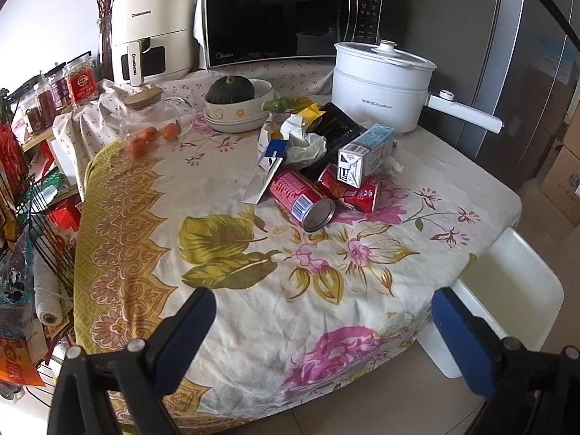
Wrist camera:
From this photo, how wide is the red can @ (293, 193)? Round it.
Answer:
About 4 cm.
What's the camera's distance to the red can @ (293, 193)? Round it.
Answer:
That's 31 cm.
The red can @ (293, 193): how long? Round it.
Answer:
close to 9 cm
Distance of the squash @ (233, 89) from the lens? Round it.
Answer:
About 44 cm from the camera.
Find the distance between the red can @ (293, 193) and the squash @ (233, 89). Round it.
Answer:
30 cm or so.
